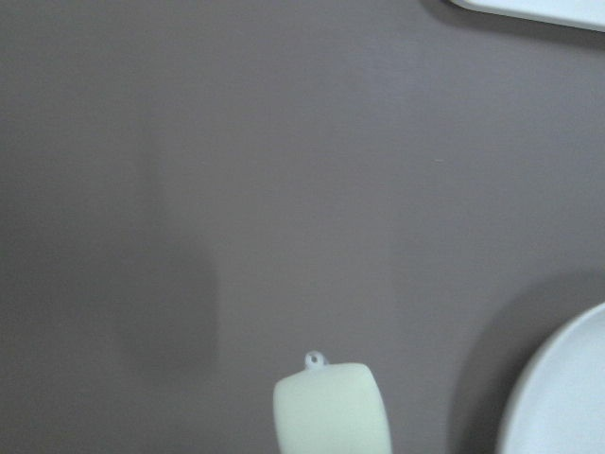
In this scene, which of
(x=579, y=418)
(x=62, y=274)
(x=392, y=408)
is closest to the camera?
(x=62, y=274)

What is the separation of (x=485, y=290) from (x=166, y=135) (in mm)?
205

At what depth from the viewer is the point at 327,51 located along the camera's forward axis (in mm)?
258

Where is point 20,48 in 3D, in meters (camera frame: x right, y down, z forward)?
(-0.143, -0.092, 0.222)

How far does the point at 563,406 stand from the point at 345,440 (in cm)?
20.3

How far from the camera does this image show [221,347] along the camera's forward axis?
9.01 inches

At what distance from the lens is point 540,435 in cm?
26.1

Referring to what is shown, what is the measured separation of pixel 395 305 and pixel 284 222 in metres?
0.080

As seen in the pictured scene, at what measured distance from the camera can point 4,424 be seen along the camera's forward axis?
0.668 feet

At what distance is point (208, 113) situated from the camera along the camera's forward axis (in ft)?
0.785

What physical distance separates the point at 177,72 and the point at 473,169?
18.3cm

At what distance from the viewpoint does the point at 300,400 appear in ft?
0.466

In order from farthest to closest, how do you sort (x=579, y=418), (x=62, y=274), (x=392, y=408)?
(x=579, y=418)
(x=392, y=408)
(x=62, y=274)

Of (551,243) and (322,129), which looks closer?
(322,129)

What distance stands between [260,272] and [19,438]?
13.7 cm

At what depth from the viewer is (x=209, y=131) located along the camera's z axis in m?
0.238

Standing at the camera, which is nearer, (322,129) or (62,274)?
(62,274)

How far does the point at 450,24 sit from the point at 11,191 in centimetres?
27.0

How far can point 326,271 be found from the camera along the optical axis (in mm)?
245

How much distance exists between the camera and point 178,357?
0.223 metres

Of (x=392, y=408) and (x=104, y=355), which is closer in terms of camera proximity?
(x=104, y=355)

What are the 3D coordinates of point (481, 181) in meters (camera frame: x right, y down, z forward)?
(0.111, -0.030, 0.273)

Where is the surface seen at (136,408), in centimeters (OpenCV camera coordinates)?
(-8.2, 8.8, 21.7)
